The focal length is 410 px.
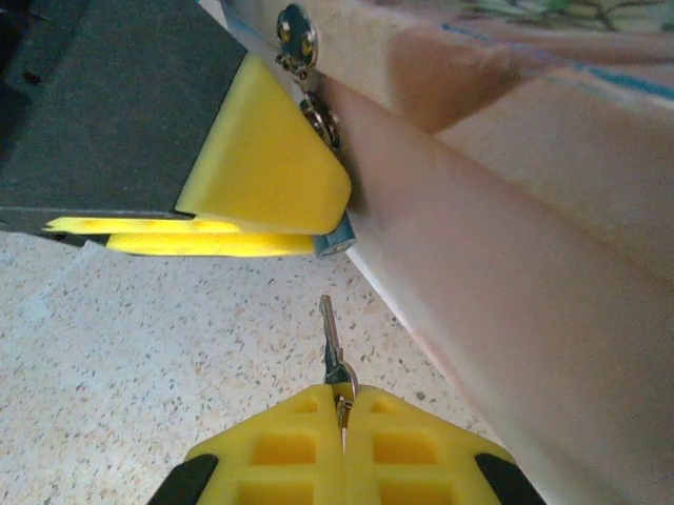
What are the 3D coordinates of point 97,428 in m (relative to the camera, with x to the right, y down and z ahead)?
(-0.128, 0.092, 0.217)

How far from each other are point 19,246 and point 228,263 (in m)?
0.235

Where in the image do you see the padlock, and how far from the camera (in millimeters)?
(331, 243), 106 millimeters

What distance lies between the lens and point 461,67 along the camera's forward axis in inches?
2.05

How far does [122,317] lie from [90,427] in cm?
6.7

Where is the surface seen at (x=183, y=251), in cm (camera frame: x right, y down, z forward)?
(-4.7, -0.1, 12.5)

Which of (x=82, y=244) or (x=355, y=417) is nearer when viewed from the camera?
(x=355, y=417)

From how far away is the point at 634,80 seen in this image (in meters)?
0.037

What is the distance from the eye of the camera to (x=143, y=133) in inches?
3.01

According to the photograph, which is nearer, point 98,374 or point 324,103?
point 324,103

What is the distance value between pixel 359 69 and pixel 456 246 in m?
0.037

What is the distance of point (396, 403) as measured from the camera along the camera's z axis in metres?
0.081

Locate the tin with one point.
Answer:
(506, 263)

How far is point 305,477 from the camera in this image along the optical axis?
5.9cm

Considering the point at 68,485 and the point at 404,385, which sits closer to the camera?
the point at 404,385

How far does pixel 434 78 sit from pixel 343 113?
4.1 centimetres

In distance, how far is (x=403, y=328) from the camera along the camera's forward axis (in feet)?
0.617

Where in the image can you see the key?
[331, 342]

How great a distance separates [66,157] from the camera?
7.3 centimetres

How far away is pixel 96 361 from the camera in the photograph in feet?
0.804
